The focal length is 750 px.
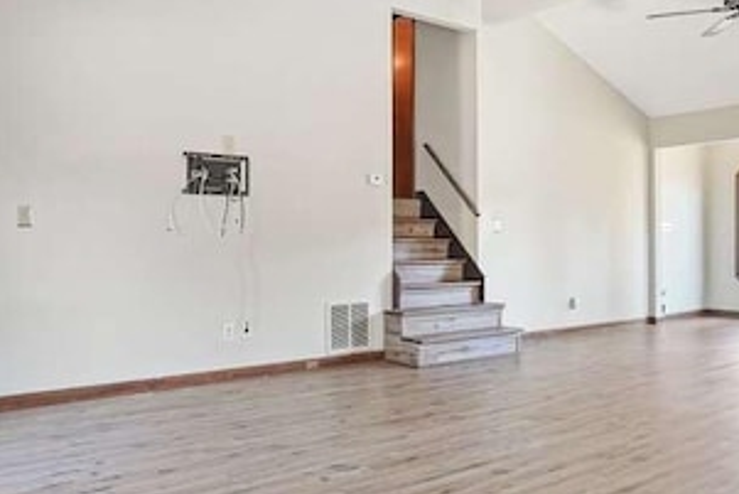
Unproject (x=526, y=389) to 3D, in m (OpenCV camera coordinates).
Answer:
(1.13, 1.02, 5.20)

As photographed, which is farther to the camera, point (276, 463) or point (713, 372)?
point (713, 372)

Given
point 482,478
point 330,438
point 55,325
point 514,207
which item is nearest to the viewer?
point 482,478

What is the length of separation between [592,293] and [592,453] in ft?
17.0

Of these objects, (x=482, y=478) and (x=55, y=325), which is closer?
(x=482, y=478)

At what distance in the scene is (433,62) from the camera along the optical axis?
815 cm

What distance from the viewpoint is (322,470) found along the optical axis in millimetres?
3536

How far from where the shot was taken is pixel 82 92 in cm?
544

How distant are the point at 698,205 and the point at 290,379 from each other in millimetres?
6656

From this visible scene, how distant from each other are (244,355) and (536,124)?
4.03m

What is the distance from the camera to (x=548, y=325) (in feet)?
26.4

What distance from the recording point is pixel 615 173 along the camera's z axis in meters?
8.69

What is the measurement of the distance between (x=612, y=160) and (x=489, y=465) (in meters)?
6.08

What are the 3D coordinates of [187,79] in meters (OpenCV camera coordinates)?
(-1.26, -1.21, 5.81)

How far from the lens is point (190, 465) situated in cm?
373

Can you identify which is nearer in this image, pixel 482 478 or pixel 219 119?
pixel 482 478

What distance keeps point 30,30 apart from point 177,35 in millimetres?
919

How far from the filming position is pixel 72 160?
5403 mm

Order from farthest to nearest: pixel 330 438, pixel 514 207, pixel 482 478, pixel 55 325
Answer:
pixel 514 207 > pixel 55 325 > pixel 330 438 > pixel 482 478

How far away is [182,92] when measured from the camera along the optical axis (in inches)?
228

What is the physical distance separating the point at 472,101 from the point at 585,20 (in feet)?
5.03

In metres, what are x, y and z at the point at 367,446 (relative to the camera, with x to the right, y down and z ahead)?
(0.01, 1.03, 3.92)

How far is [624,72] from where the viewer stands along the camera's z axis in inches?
328
